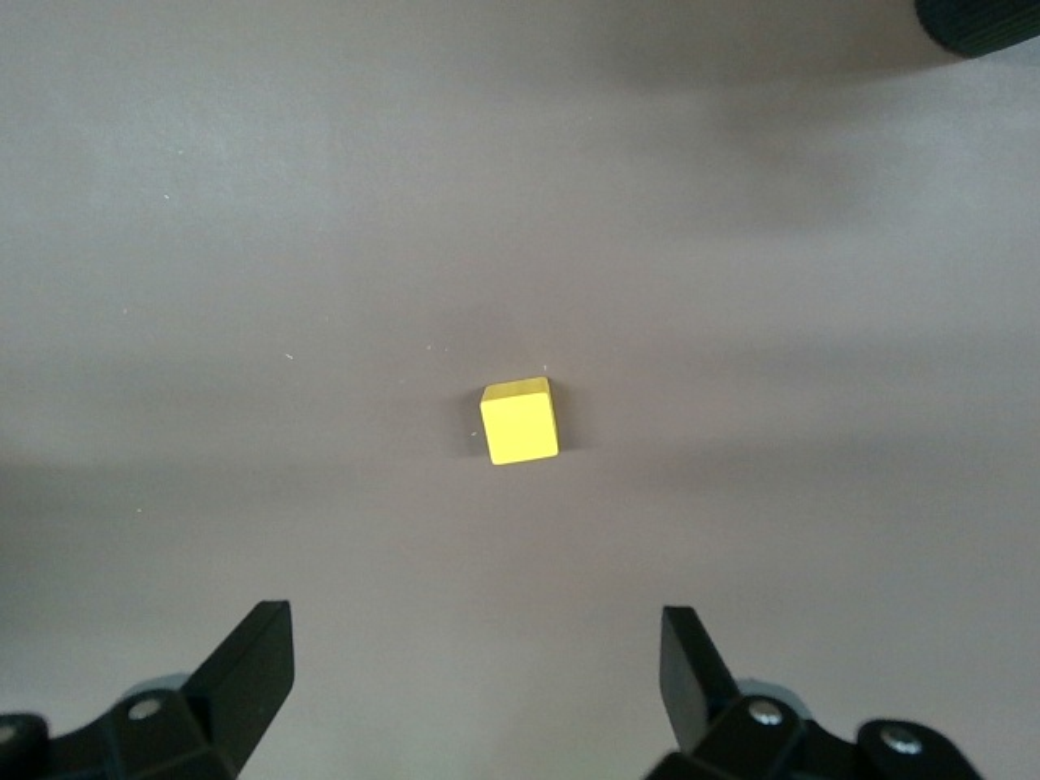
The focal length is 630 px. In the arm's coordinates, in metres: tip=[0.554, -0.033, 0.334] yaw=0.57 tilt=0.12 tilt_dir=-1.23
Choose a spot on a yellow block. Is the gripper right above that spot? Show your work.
Yellow block: pixel (514, 407)
Going straight down, the gripper lands at: (516, 369)
Offset right in the image ≈ -0.001 m
Offset up in the image ≈ -0.016 m
Image right, in the arm's axes = (cos(yaw), sin(yaw)) = (cos(0.57), sin(0.57)) = (0.842, 0.540)
Image up, in the arm's axes = (-sin(yaw), cos(yaw)) = (-0.540, 0.842)
Move = offset right · image right + offset up · image up = -0.001 · (0.842, 0.540) + (-0.016) · (-0.540, 0.842) = (0.008, -0.014) m
Target = tip + move = (0.554, -0.033) + (0.008, -0.014) = (0.562, -0.047) m
Length of the move = √(0.008² + (-0.014)²) = 0.016 m
Lined up (within 0.02 m)? 0.016 < 0.02, so yes
